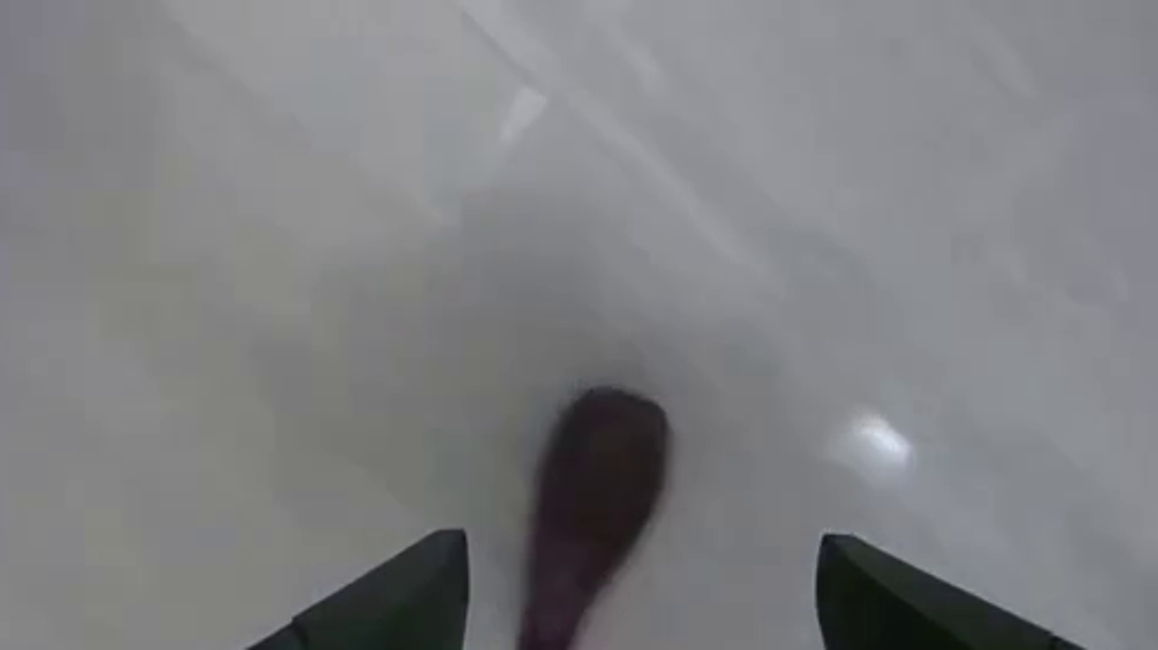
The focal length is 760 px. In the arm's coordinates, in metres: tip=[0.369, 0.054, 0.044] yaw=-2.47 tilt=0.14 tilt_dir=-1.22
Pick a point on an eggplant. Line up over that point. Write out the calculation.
Eggplant: pixel (591, 524)
Spot straight below the gripper: (629, 495)
Error right in the picture ≈ -0.007 m
Error up in the picture ≈ -0.004 m
Picture right, in the arm's axes = (cos(yaw), sin(yaw)) = (cos(-2.47), sin(-2.47)) = (-0.783, -0.622)
Picture up, in the arm's axes = (-sin(yaw), cos(yaw)) = (0.622, -0.783)
Move = error right × picture right + error up × picture up = -0.007 × (-0.783, -0.622) + (-0.004) × (0.622, -0.783) = (0.003, 0.007) m
Goal = tip + move = (0.369, 0.054) + (0.003, 0.007) = (0.372, 0.061) m
Length of the move = √(0.003² + 0.007²) = 0.008 m
Lined up before moving (within 0.02 m)? 0.008 < 0.02, so yes
